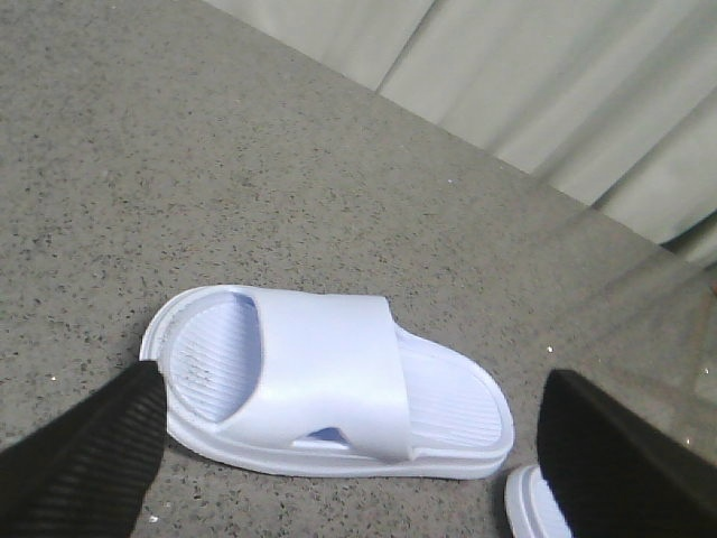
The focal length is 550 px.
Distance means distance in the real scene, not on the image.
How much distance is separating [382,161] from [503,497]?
306 mm

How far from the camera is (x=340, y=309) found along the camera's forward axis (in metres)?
0.300

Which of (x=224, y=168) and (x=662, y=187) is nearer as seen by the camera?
(x=224, y=168)

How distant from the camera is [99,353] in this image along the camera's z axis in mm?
263

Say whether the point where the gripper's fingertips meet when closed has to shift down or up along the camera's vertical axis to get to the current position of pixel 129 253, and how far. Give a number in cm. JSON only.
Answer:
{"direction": "up", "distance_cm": 2.9}

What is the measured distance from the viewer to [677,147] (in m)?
0.763

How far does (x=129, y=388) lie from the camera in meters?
0.096

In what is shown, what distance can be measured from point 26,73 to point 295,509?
299 mm

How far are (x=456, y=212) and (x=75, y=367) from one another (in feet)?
1.273

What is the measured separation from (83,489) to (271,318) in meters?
0.196

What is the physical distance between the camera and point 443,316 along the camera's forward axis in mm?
438

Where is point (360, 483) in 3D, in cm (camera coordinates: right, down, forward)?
(0.1, 12.8, 30.1)

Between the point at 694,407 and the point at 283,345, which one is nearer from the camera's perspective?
the point at 283,345

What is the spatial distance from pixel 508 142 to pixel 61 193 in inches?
21.32

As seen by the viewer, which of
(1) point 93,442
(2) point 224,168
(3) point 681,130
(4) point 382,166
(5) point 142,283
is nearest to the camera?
(1) point 93,442

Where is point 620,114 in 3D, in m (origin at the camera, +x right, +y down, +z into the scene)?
(0.330, -0.167, 0.705)

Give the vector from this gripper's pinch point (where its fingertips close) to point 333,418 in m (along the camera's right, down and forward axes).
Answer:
(-0.012, 0.049, 0.146)

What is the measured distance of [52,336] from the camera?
0.838 feet

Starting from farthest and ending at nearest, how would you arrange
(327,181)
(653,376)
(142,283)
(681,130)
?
(681,130) → (653,376) → (327,181) → (142,283)

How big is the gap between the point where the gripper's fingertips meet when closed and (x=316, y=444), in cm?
16.5

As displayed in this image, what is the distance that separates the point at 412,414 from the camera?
32.2cm

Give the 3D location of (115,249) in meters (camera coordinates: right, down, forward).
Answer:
(-0.132, 0.002, 0.302)

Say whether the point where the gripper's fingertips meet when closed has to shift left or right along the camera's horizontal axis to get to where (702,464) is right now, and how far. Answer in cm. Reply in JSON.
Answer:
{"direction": "right", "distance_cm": 5.1}

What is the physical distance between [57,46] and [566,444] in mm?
397

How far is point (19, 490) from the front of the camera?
67 millimetres

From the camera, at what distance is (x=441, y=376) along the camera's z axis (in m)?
0.356

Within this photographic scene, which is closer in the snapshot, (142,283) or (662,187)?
(142,283)
